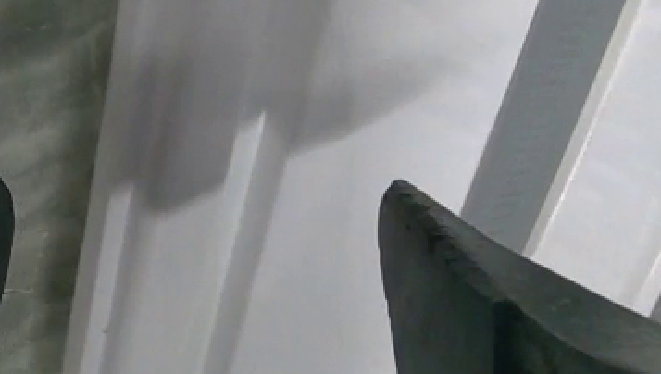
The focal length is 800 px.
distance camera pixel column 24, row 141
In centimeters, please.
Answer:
17.5
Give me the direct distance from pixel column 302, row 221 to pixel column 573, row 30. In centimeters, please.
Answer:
8.8
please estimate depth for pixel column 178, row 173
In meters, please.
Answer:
0.185
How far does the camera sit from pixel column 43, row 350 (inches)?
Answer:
8.2
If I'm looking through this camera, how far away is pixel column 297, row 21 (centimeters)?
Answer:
17.8
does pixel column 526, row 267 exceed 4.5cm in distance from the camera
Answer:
Yes
